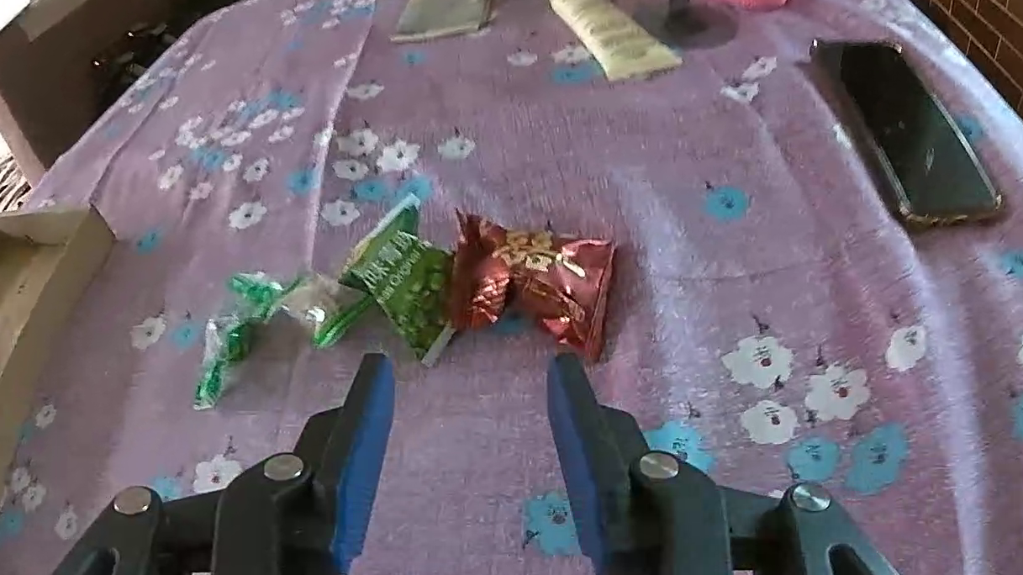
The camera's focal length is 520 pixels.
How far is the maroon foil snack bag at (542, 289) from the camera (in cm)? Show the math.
Actual span ≈ 6.3 cm
Opposite edges: (452, 272), (606, 301)
Span in the image = √((606 − 452)² + (301 − 272)²) = 157 px
Distance = focal length × actual span ÷ span in the image = 520 × 6.3 ÷ 157 = 20.9 cm
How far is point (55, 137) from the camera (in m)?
1.055
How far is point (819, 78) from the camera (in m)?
0.261
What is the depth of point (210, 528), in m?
0.063
